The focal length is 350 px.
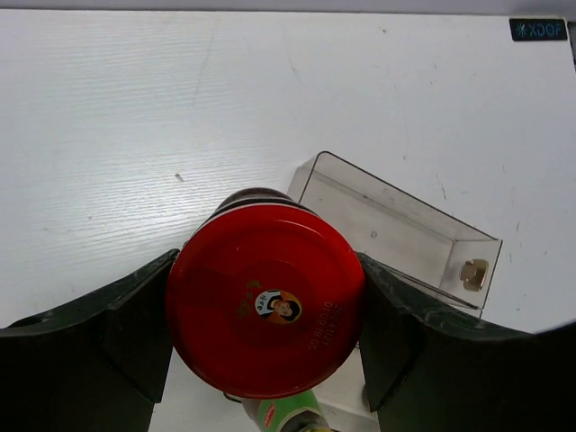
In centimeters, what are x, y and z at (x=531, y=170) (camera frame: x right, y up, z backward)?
(34.6, 6.8, -48.3)

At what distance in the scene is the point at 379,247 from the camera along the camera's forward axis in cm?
40.7

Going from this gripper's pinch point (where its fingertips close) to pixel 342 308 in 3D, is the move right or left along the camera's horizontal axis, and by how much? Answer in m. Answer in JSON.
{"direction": "right", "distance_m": 0.025}

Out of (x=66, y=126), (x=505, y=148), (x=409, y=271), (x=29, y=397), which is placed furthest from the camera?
(x=505, y=148)

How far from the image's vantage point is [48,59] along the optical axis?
0.318 m

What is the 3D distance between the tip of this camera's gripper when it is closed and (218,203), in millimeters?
217

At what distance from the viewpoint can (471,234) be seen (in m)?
0.394

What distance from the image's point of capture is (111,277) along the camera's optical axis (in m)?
0.325

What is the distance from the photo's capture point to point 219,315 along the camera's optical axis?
11.1 cm

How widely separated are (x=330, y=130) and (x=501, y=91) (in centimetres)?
26.7

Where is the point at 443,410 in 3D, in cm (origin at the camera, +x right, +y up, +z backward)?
(3.1, -3.7, -6.8)

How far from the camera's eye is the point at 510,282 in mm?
462

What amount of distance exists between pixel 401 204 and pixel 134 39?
1.055 ft

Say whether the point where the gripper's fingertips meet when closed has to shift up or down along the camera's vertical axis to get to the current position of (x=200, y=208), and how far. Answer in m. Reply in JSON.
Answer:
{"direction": "up", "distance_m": 0.028}

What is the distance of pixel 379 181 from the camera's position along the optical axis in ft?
1.139

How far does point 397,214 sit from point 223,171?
8.18 inches

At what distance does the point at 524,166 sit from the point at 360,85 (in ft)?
0.866

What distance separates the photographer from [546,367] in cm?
4.4

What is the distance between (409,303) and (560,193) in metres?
0.548

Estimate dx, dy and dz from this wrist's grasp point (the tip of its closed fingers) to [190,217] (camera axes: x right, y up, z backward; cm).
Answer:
(-8.4, 1.9, -19.8)

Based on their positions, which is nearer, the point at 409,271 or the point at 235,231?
the point at 235,231

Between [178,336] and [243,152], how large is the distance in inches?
10.86

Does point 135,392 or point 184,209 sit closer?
point 135,392

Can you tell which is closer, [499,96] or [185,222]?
[185,222]

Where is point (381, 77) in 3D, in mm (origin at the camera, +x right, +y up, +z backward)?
(119, 169, -420)

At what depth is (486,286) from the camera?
0.372 meters

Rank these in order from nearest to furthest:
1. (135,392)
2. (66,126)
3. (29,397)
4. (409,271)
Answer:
(29,397) → (135,392) → (66,126) → (409,271)
